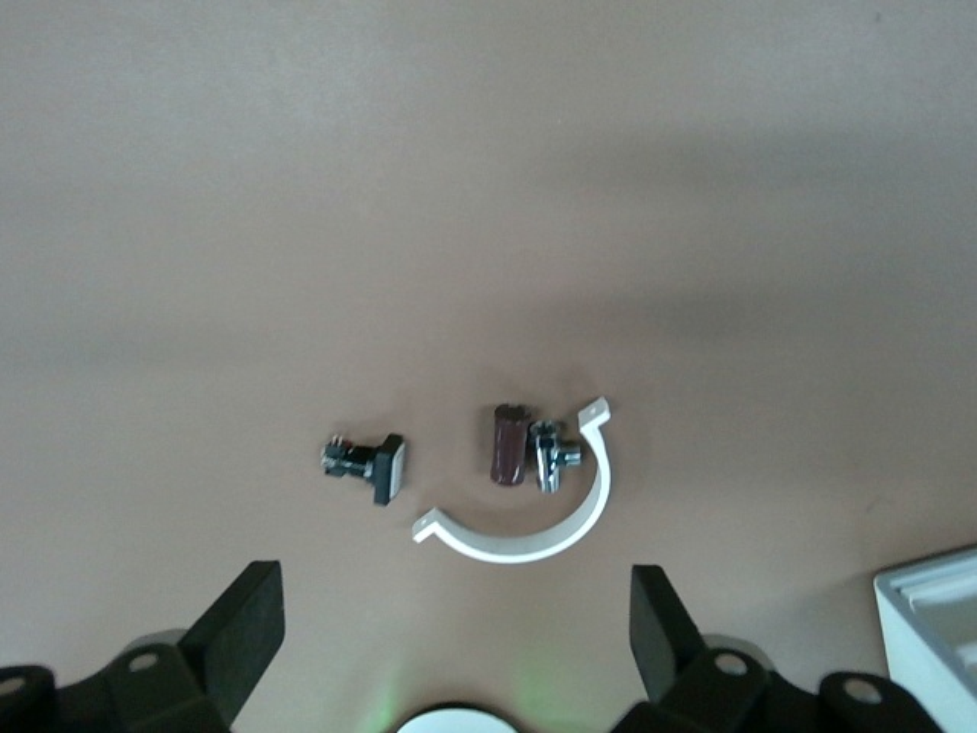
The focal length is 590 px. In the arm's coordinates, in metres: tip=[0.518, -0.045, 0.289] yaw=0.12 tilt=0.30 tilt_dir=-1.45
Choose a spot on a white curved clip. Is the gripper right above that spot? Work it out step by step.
White curved clip: pixel (510, 550)
Going straight down, the gripper lands at: (478, 305)
Error right in the picture ~ 0.022 m
Error up in the picture ~ -0.219 m
Picture right, in the arm's axes = (cos(yaw), sin(yaw)) = (cos(0.12), sin(0.12)) = (0.993, 0.120)
Picture up, in the arm's axes = (-sin(yaw), cos(yaw)) = (-0.120, 0.993)
Move = error right * picture right + error up * picture up = 0.022 * (0.993, 0.120) + (-0.219) * (-0.120, 0.993) = (0.048, -0.215) m
Goal = tip + move = (0.518, -0.045) + (0.048, -0.215) = (0.566, -0.260) m
Length of the move = sqrt(0.048**2 + (-0.215)**2) = 0.220 m
Lined up (within 0.02 m)? 0.220 >= 0.02, so no
